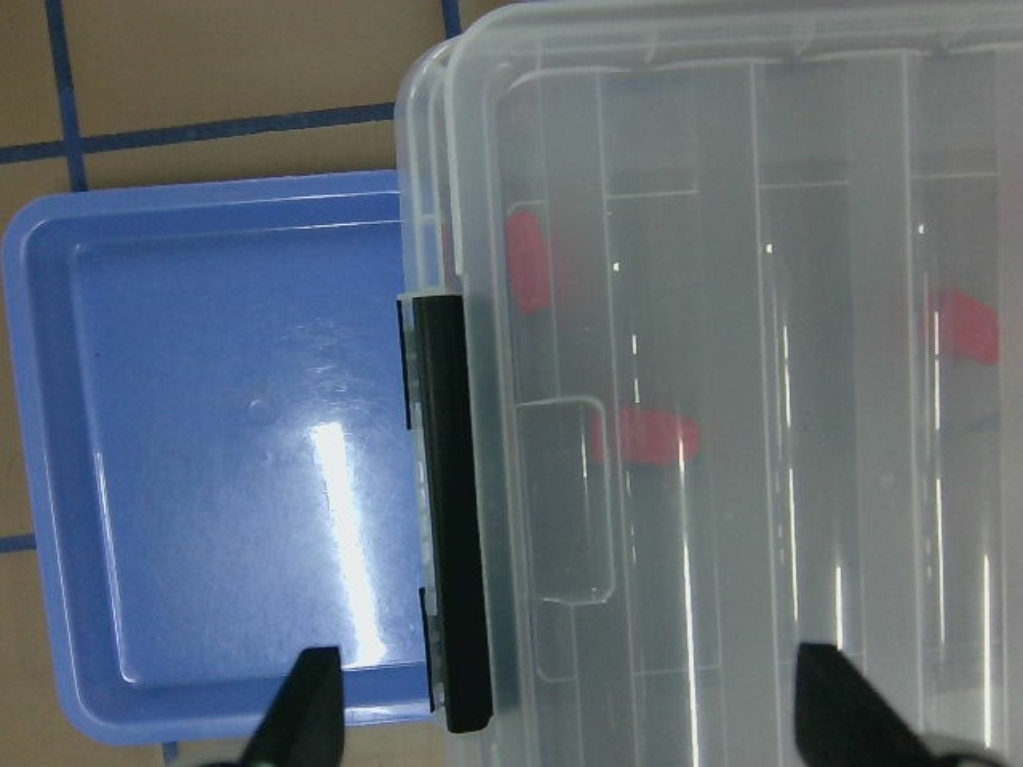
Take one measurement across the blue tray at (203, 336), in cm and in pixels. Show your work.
Actual span ~ 33.5 cm
Edges: (197, 186), (238, 734)
Span in the image = sqrt((238 - 197)**2 + (734 - 186)**2) = 550 px
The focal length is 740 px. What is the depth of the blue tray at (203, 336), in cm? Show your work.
Distance from the camera = focal length * actual span / span in the image = 740 * 33.5 / 550 = 45.1 cm
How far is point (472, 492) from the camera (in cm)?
30.0
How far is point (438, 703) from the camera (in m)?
0.312
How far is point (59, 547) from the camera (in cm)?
44.4
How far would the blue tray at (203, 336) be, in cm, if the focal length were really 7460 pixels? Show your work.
Distance from the camera = focal length * actual span / span in the image = 7460 * 33.5 / 550 = 454.4 cm
